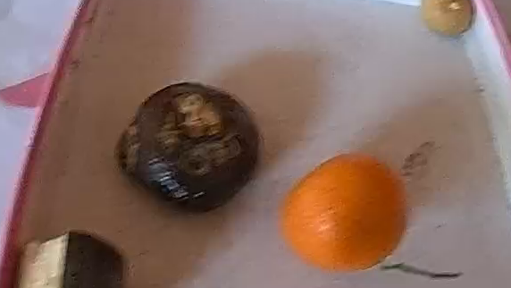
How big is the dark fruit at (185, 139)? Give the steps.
Physical size ≈ 4.5 cm
Edge pixels: (138, 108), (247, 181)
Size in the image = √((247 - 138)² + (181 - 108)²) = 131 px
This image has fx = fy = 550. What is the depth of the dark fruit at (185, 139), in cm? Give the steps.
Distance from the camera = focal length × physical size / size in the image = 550 × 4.5 / 131 = 18.9 cm
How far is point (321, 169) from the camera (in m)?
0.17
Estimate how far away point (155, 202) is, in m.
0.19
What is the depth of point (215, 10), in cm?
24.6
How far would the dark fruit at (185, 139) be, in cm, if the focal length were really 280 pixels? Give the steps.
Distance from the camera = focal length × physical size / size in the image = 280 × 4.5 / 131 = 9.6 cm
